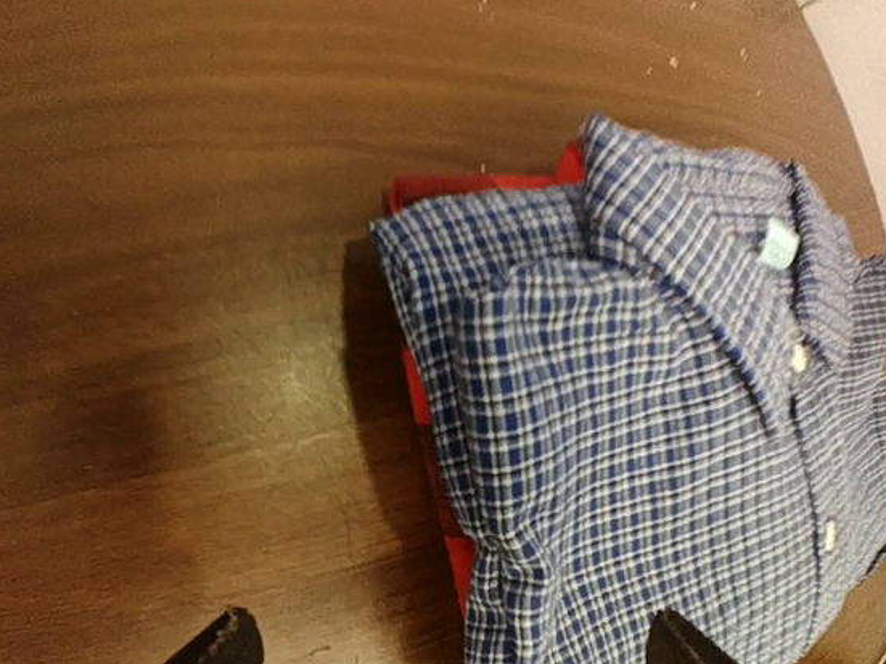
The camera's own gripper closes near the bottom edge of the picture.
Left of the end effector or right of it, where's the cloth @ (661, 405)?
Right, as far as I can tell.
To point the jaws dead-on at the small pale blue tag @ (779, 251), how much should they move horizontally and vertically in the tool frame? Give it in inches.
The gripper should go 5.1 inches to the right and 2.0 inches up.
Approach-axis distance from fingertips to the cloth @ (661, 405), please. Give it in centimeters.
The cloth @ (661, 405) is 7.4 centimeters ahead.
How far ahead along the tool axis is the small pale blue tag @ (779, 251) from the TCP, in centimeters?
I'd say 12.4 centimeters.
